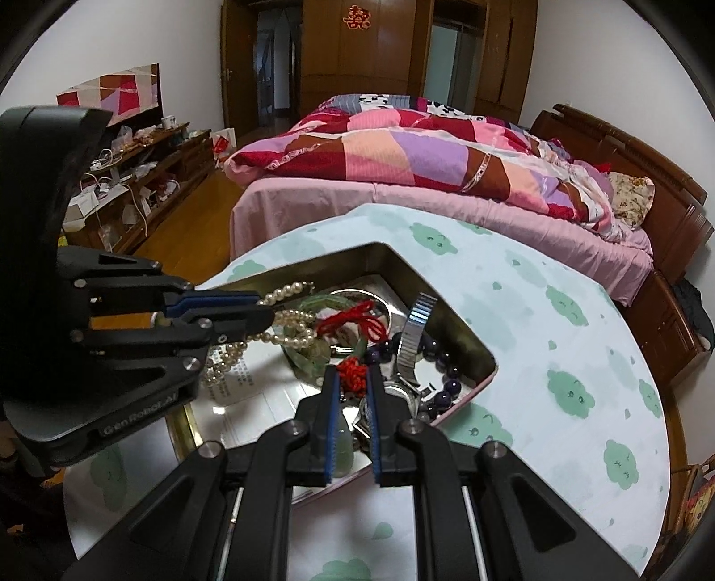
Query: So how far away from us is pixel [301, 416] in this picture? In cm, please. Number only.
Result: 8.6
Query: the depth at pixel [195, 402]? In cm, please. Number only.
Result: 15.8
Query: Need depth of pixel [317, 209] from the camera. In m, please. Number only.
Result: 0.759
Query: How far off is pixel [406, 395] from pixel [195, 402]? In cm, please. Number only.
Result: 14.1
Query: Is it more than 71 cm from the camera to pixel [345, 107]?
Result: Yes
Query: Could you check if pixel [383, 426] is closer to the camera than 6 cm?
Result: No
